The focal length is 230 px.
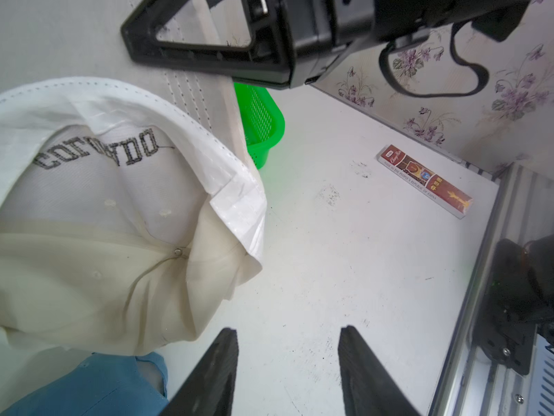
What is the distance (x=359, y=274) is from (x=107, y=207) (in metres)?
0.35

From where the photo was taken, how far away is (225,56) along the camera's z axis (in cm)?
11.0

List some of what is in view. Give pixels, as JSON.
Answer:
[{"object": "crown", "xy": [86, 270]}]

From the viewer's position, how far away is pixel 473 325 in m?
0.34

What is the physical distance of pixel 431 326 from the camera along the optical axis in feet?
1.12

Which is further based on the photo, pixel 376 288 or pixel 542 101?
pixel 542 101

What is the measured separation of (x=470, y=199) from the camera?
1.453 ft

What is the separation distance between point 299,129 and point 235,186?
445 mm

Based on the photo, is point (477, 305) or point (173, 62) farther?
point (477, 305)

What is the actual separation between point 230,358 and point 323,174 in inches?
16.80

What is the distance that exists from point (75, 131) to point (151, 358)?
27.4 cm

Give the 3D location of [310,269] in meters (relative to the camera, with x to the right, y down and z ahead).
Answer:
(0.056, 0.095, 0.382)

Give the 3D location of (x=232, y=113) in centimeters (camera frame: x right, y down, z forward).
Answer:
(-2.4, -4.9, 13.0)

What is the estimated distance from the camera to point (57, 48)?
0.12 m

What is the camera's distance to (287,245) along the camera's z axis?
0.40 metres

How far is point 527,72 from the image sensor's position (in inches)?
16.64

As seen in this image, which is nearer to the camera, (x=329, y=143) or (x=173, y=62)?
(x=173, y=62)

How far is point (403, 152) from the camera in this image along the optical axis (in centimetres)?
49.9
